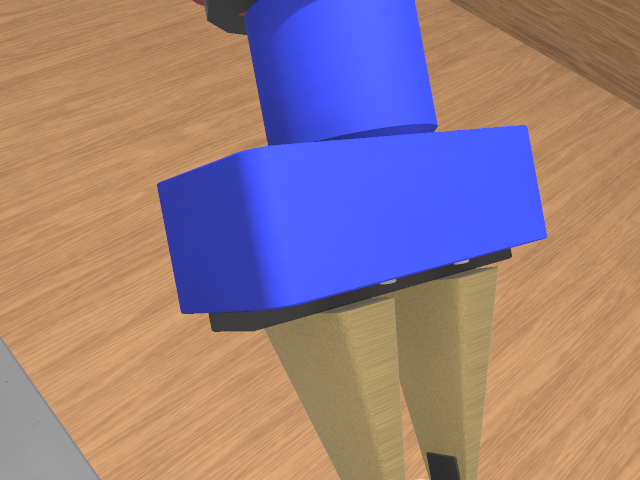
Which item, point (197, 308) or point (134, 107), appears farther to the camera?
point (134, 107)

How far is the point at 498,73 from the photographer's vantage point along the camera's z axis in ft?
6.980

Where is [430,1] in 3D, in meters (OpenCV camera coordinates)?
(0.363, -0.784, 2.305)

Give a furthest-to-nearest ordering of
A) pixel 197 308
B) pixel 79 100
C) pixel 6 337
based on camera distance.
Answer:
1. pixel 79 100
2. pixel 6 337
3. pixel 197 308

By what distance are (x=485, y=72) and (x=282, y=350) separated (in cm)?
203.4

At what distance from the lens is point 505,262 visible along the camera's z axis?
5.383 ft

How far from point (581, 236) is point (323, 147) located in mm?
1697

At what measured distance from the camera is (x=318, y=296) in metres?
0.180

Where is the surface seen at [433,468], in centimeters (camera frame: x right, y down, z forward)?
(4.0, 8.0, 24.6)

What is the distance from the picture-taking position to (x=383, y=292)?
21.9cm

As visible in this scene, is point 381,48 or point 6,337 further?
point 6,337

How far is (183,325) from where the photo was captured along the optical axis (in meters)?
1.352

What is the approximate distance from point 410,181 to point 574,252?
63.77 inches

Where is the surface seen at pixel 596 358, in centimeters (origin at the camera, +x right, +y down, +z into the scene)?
(59.9, 25.7, 152.0)

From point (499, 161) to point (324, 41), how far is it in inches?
2.85

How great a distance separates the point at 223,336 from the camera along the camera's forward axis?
4.448 feet

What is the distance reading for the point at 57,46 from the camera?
1.774m

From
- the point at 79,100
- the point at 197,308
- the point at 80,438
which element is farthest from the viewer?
the point at 79,100

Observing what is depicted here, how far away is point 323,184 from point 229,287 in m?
0.038

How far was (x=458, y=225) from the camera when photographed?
0.217m

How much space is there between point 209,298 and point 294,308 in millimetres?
24

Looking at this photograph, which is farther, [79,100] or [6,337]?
[79,100]

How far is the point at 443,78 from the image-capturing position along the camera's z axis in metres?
2.049
